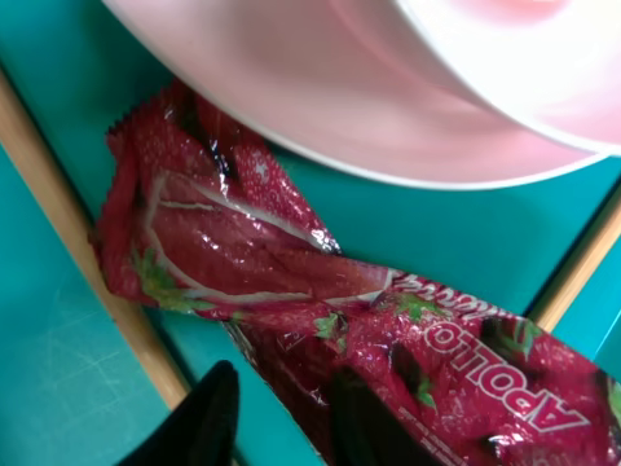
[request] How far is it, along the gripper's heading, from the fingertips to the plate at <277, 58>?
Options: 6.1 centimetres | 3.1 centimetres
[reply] 3.1 centimetres
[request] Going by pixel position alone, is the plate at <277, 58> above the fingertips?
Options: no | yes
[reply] yes
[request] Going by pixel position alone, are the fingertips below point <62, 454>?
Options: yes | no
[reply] no
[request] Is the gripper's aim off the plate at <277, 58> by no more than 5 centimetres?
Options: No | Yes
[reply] No
